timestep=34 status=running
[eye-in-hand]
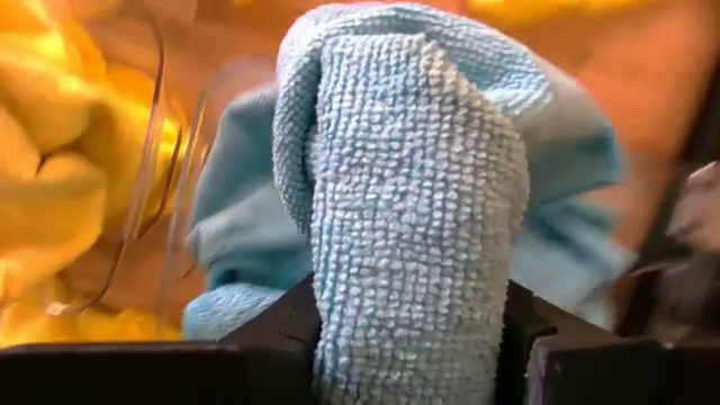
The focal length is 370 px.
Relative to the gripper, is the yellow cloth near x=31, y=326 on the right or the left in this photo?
left

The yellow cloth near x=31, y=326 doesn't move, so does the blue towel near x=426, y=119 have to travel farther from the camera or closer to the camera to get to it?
farther

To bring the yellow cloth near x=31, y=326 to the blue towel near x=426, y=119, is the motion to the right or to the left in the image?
right

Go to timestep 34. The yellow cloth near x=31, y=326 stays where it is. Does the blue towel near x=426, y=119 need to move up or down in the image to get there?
down

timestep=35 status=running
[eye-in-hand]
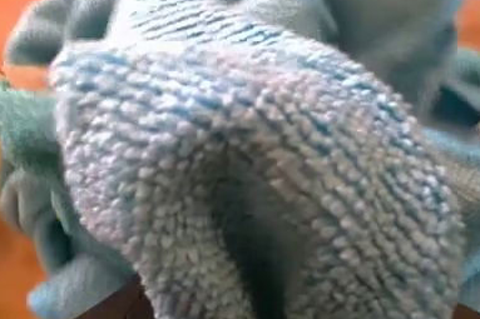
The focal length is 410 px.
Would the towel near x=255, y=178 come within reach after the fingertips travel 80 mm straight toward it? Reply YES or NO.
YES

